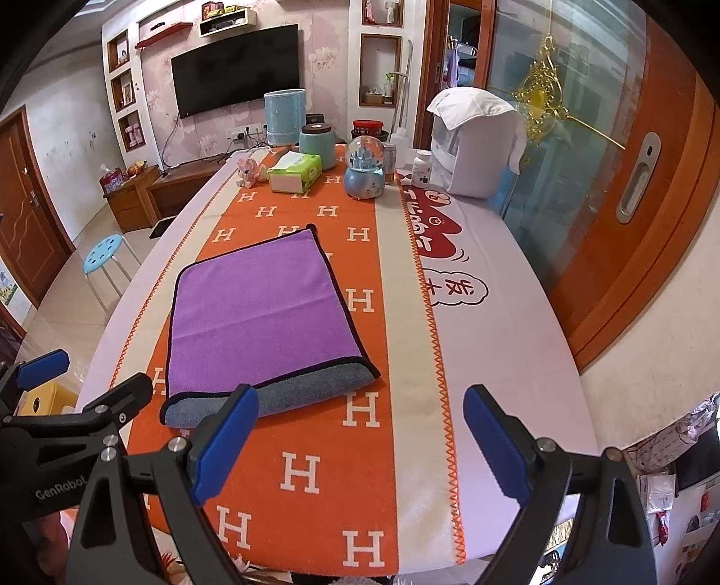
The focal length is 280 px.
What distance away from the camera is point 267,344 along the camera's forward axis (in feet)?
1.21

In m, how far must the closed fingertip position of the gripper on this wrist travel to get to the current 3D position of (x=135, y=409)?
0.12

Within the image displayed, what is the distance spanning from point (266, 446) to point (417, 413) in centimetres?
18.7

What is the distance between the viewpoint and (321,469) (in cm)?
27.1

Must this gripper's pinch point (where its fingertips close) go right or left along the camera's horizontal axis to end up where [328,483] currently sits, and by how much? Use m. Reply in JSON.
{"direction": "left", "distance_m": 0.038}

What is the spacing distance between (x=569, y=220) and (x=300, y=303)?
56.8cm

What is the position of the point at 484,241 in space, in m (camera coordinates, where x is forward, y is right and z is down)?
(0.552, 0.270, -0.150)

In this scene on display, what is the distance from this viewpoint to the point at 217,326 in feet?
1.26

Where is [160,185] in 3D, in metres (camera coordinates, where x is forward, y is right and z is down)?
(1.730, -1.732, -1.070)

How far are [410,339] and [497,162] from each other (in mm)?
531

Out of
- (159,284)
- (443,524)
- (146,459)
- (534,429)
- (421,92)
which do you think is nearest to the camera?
(146,459)

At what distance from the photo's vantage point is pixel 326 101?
168.0 cm

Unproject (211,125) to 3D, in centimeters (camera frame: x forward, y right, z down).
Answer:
(171.2, -128.6, -157.7)

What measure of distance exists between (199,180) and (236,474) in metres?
2.27

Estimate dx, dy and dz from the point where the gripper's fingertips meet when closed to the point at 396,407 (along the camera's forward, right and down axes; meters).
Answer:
(0.193, 0.042, 0.084)

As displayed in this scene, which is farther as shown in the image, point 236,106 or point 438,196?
point 236,106

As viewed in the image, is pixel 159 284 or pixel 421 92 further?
pixel 421 92

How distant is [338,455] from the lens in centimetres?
28.3

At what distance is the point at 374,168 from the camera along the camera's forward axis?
583 mm

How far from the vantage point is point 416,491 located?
257mm

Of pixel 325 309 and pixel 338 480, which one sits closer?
pixel 338 480

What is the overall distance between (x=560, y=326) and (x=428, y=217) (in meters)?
0.38

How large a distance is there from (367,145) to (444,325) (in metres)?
0.43

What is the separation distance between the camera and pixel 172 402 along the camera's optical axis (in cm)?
28.0

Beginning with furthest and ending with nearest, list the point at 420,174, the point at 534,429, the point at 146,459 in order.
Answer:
the point at 420,174
the point at 534,429
the point at 146,459

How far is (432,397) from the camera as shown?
13.07 inches

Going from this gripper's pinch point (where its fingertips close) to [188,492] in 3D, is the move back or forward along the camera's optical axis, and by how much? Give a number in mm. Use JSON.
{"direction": "back", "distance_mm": 75}
